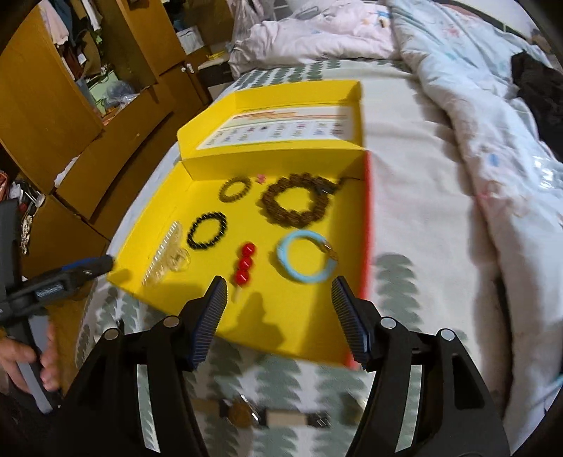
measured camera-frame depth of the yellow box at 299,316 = 8.1 inches
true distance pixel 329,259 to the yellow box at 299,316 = 2.7 inches
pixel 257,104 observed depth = 19.3 inches
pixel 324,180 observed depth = 11.6 inches
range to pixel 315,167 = 12.0 inches
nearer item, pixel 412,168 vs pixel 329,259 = pixel 329,259
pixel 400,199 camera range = 10.3 inches
